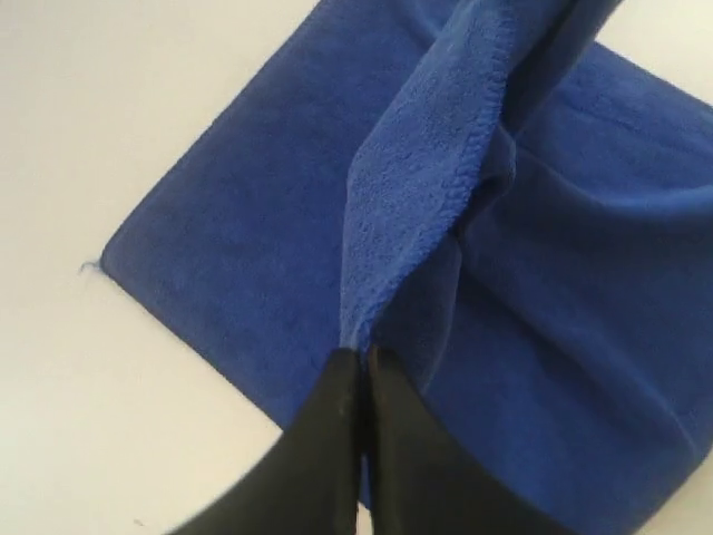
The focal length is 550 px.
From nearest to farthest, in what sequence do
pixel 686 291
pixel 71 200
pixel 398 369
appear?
pixel 398 369, pixel 686 291, pixel 71 200

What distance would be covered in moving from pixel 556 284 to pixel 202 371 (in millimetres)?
200

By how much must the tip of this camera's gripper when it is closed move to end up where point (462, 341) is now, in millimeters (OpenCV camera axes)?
(55, 20, 170)

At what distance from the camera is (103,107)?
36.6 cm

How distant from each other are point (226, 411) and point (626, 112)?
277 mm

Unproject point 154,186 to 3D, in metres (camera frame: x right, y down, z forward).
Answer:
(-0.125, -0.035, 0.343)

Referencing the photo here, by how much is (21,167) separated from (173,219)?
0.387ft

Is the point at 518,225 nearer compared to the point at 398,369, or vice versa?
the point at 398,369

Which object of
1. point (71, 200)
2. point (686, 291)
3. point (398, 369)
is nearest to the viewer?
point (398, 369)

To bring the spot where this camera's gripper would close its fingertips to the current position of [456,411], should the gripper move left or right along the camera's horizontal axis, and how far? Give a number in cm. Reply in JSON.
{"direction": "right", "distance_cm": 5.0}

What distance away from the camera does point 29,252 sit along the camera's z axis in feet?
1.136

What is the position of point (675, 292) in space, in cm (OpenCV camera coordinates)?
(16.2, 2.5, 28.1)

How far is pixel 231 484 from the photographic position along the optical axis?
0.962 ft

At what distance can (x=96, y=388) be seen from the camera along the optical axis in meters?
0.317

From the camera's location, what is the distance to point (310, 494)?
6.7 centimetres

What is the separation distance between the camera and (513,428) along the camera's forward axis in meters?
0.276

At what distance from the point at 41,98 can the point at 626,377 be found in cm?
39.6

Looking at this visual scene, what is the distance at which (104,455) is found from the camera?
306 mm

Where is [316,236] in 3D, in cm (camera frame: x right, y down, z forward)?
(-2.2, -0.3, 31.6)

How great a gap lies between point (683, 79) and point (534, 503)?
242mm

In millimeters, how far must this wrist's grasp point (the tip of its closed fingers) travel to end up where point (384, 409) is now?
31

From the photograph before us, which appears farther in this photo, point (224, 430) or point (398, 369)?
point (224, 430)

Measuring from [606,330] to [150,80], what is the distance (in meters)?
0.314

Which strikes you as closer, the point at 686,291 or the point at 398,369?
the point at 398,369

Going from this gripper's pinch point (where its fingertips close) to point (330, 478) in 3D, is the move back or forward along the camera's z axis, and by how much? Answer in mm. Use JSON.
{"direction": "back", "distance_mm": 49}

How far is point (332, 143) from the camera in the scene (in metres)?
0.330

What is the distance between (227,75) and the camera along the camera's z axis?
0.357 meters
